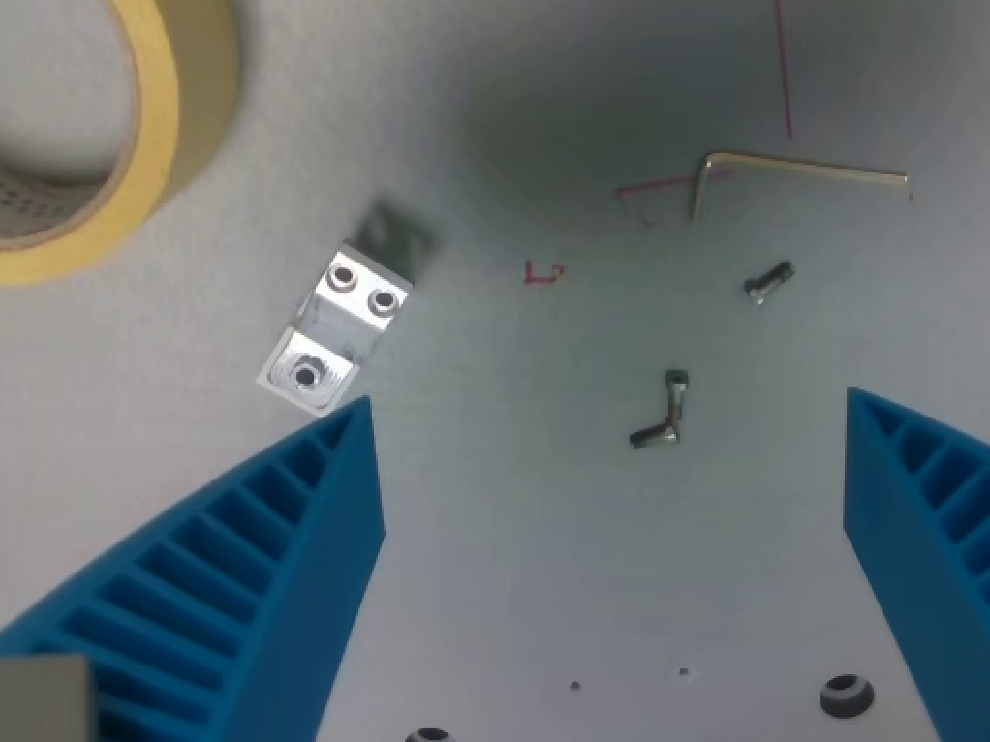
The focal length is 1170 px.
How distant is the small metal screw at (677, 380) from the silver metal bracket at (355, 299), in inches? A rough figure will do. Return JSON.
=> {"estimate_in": 4}
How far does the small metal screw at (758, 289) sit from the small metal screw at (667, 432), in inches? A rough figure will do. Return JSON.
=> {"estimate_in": 2}
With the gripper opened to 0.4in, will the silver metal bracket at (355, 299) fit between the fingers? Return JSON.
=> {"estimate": false}
